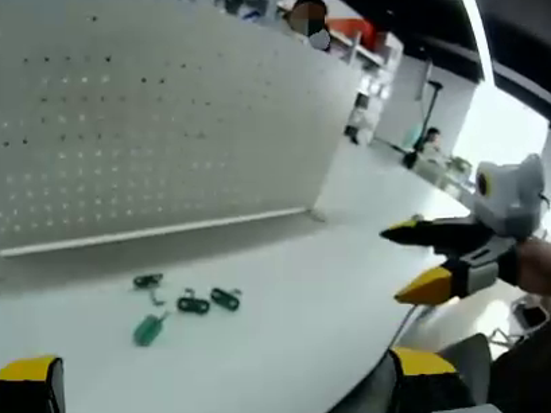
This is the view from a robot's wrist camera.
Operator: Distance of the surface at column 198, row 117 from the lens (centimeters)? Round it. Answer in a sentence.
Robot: The camera sees the surface at column 198, row 117 at a depth of 40 centimeters.
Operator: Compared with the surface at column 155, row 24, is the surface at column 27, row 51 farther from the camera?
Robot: nope
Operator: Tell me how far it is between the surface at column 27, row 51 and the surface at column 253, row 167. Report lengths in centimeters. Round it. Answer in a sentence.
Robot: The 3D distance between the surface at column 27, row 51 and the surface at column 253, row 167 comes to 42 centimeters.
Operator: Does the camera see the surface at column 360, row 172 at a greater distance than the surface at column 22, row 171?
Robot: yep
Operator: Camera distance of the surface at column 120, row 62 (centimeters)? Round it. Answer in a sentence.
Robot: In camera coordinates, the surface at column 120, row 62 has a depth of 28 centimeters.
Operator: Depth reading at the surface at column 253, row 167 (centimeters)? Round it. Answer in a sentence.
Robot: The z-distance from the camera to the surface at column 253, row 167 is 53 centimeters.
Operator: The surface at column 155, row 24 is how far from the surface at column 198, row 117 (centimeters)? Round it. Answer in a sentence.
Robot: The Euclidean distance from the surface at column 198, row 117 to the surface at column 155, row 24 measures 16 centimeters.
